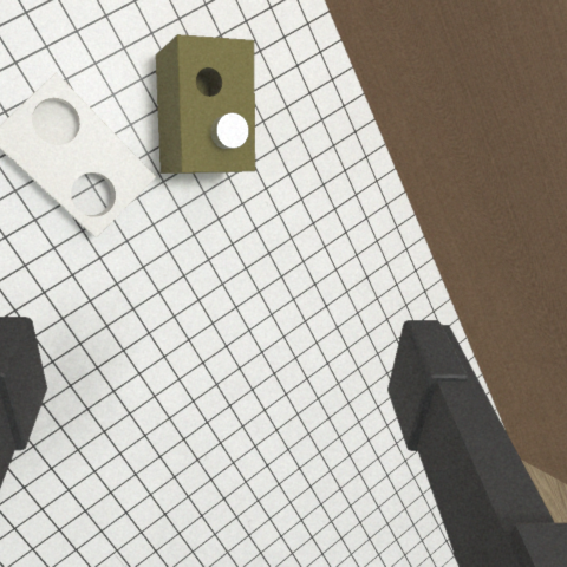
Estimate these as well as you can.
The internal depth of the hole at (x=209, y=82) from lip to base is 0.028 m.
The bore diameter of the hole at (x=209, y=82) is 0.018 m.
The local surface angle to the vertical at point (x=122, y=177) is 90 degrees.
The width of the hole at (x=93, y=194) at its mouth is 0.030 m.
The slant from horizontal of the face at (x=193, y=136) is 0 degrees.
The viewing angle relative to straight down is 28 degrees.
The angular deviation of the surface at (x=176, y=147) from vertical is 1 degree.
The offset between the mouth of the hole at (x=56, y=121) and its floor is 0.014 m.
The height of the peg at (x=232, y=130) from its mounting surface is 0.013 m.
